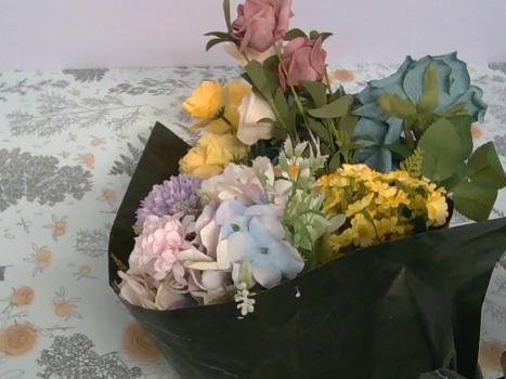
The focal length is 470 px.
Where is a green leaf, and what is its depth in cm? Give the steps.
Location: (441, 142)
Edges: (433, 123), (446, 179)
Apparent size = √((446 − 433)² + (179 − 123)²) = 57 px
Physical size ≈ 4.6 cm
Depth = focal length × physical size ÷ apparent size = 470 × 4.6 ÷ 57 = 37.9 cm
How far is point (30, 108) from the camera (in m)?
0.557
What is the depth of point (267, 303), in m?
0.239
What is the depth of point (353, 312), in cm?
26.7
